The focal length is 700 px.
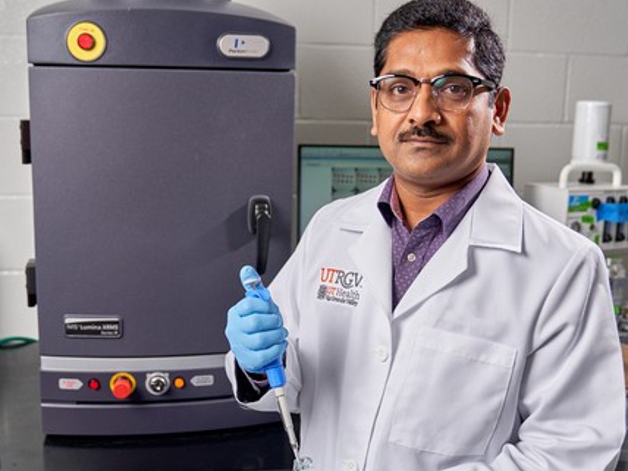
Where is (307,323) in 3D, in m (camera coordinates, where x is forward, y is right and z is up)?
(1.10, -0.01, -0.14)

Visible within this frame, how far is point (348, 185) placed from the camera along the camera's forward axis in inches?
65.0

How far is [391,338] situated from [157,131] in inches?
20.0

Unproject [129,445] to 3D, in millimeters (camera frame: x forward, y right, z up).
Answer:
(1217, -318, -362)

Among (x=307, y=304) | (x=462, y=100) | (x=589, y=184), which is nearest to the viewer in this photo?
(x=462, y=100)

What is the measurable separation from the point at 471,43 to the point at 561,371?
17.9 inches

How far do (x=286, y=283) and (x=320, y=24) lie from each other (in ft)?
2.82

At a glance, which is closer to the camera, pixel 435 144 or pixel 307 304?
pixel 435 144

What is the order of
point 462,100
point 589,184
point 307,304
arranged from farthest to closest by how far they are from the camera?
point 589,184
point 307,304
point 462,100

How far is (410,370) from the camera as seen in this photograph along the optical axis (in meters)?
0.95

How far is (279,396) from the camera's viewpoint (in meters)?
0.94

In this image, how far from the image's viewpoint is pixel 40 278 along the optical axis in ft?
3.82

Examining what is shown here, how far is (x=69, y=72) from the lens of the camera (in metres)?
1.11

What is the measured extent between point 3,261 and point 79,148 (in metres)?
0.74

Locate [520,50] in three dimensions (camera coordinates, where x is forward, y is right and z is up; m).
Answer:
(1.90, 0.57, 0.51)

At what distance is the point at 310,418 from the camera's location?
111cm

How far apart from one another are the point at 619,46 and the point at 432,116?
1332 mm

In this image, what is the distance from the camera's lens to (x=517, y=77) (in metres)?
1.91

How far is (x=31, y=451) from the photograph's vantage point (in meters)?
1.20

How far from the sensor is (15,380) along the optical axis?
151cm

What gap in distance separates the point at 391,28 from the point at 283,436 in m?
0.75

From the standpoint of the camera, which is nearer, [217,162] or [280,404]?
[280,404]

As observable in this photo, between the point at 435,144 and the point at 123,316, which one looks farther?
the point at 123,316
